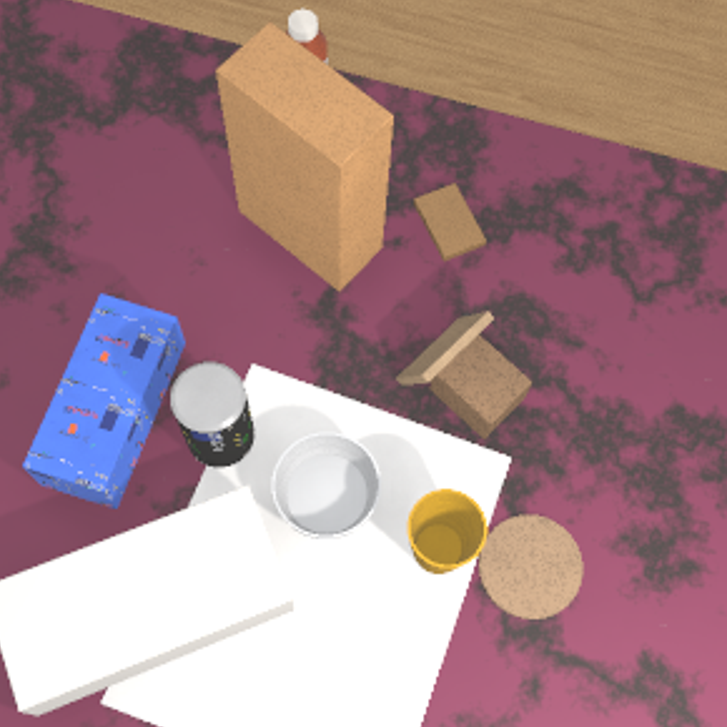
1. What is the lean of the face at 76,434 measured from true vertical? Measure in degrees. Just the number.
90
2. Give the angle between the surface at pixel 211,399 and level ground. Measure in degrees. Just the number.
0
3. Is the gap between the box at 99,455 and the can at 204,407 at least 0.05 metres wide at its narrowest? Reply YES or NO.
NO
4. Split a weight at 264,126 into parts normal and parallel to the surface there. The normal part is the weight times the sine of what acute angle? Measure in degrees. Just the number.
1
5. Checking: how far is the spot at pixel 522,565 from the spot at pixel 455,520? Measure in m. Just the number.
0.08
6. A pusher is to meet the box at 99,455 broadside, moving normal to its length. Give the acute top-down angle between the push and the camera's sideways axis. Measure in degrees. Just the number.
14
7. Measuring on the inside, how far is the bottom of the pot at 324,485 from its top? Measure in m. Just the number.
0.04
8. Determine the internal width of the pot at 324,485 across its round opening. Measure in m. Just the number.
0.10
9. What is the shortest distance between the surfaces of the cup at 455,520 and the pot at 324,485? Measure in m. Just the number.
0.04
